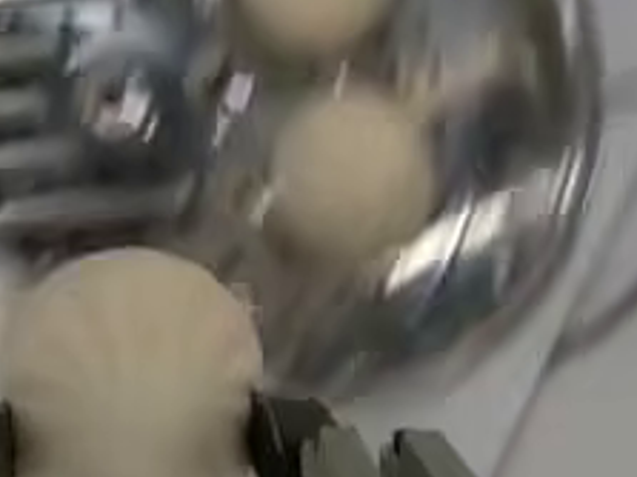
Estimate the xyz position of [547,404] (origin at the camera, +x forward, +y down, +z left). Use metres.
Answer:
(0.653, 0.104, -0.138)

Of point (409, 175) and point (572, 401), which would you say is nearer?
point (409, 175)

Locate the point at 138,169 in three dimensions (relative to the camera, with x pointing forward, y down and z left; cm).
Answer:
(40.2, -2.9, 7.7)

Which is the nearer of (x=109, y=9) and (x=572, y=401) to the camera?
(x=109, y=9)

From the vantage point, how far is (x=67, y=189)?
1.260 ft

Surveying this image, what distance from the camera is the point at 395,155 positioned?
0.416 m

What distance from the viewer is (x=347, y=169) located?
1.340ft

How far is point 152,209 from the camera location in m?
0.402

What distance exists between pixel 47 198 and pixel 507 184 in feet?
0.650

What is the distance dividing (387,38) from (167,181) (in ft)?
0.449

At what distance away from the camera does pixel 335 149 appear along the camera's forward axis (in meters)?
0.412

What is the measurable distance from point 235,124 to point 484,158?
0.112 m

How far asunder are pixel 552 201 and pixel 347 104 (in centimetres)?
9.3

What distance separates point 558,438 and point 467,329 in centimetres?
24.5

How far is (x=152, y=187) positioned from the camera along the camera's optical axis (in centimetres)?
40.4

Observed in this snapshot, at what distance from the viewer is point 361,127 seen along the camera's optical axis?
41.7 centimetres

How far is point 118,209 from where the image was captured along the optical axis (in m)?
0.395

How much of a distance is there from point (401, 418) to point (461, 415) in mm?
43

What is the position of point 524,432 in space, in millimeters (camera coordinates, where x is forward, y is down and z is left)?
(650, 122, -124)

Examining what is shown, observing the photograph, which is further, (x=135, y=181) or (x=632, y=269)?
(x=632, y=269)

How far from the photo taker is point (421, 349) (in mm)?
404
